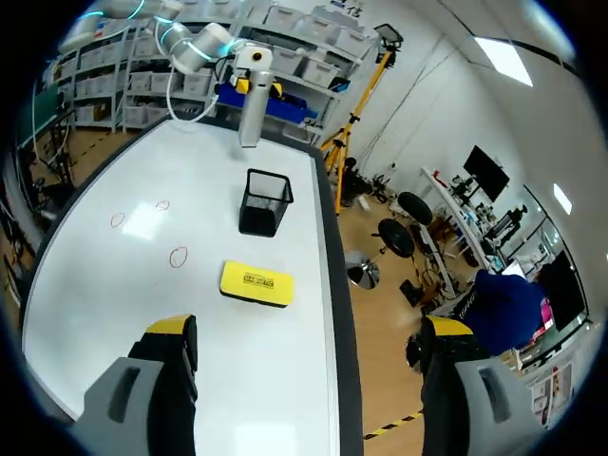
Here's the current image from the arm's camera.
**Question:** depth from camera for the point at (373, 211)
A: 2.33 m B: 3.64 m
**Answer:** A

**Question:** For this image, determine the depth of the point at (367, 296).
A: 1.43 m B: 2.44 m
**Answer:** A

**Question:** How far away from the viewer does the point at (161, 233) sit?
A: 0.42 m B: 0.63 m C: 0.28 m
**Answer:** C

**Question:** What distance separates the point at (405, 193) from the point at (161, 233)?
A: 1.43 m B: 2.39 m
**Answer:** A

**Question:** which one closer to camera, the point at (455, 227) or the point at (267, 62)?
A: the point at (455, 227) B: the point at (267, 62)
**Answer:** B

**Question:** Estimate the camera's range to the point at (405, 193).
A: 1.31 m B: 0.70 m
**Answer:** A

